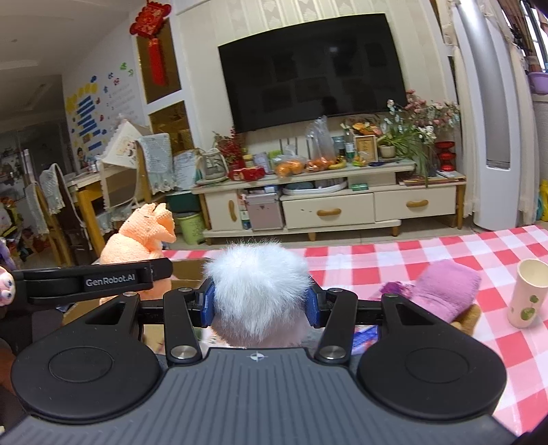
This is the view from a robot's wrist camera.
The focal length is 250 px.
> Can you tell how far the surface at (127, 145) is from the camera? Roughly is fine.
In camera coordinates, the surface at (127, 145) has a depth of 4 ft.
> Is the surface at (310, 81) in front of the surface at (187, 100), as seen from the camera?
Yes
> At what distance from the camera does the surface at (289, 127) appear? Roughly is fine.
The range from the camera to the surface at (289, 127) is 5 ft.
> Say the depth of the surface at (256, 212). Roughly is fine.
The surface at (256, 212) has a depth from the camera of 5 ft.
